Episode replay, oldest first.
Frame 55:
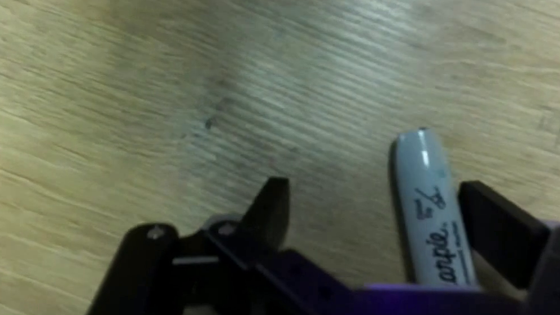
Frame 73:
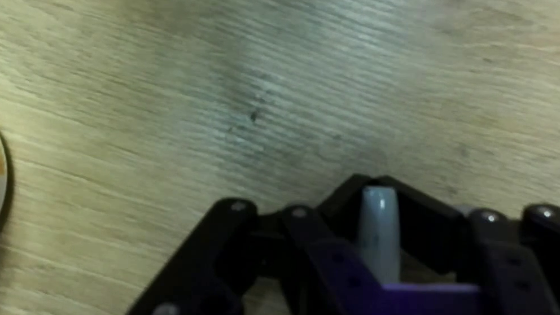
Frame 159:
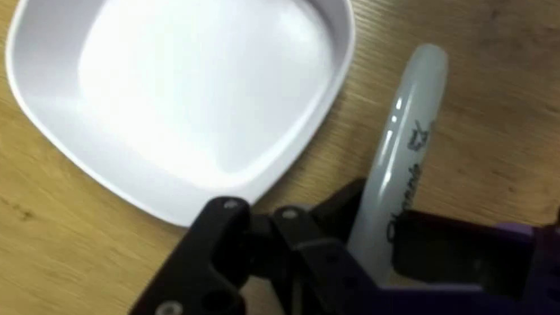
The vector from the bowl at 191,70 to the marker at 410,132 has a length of 18.0 cm.
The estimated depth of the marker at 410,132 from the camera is 15.1 cm.
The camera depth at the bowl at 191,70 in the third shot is 28.5 cm.
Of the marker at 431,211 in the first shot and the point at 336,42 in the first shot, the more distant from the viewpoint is the point at 336,42 in the first shot.
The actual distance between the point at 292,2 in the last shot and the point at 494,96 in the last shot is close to 14.5 cm.
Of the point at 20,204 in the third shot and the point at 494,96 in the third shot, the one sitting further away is the point at 20,204 in the third shot.
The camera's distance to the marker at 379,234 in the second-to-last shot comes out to 13.4 cm.
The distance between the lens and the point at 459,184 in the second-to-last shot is 16.8 cm.
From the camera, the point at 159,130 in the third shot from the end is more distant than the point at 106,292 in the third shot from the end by 7.4 cm.
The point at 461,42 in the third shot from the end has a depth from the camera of 17.2 cm.
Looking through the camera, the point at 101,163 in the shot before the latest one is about 17.0 cm away.
